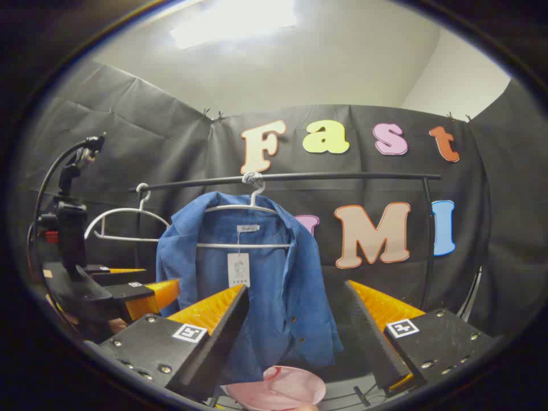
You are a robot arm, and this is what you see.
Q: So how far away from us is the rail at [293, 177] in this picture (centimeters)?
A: 44 centimeters
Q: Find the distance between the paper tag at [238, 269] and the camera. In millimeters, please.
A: 384 millimeters
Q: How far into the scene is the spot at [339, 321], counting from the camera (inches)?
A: 26 inches
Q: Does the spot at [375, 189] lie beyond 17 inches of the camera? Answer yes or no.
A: yes
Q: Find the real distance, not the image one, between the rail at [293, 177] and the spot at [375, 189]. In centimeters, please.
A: 52 centimeters
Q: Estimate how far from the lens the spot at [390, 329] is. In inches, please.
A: 2 inches
